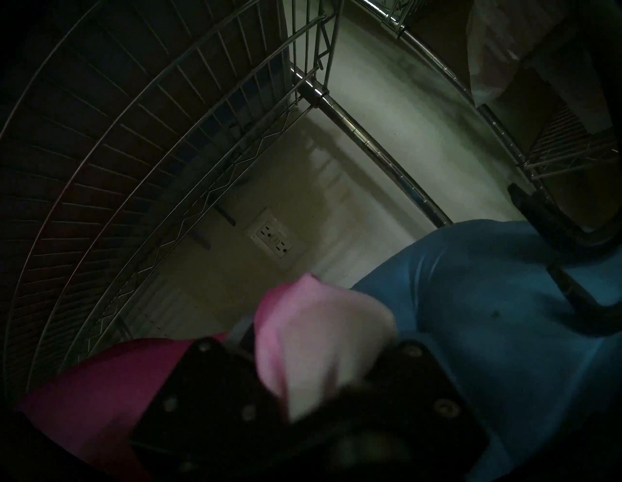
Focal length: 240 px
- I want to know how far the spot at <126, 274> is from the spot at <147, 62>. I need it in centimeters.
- 34.4cm
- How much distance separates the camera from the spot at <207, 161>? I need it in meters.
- 0.302m
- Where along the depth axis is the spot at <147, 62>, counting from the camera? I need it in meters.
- 0.129m
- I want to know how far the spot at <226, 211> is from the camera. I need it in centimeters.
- 45.9cm
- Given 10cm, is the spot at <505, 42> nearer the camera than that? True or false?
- false
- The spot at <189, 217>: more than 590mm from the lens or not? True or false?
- false
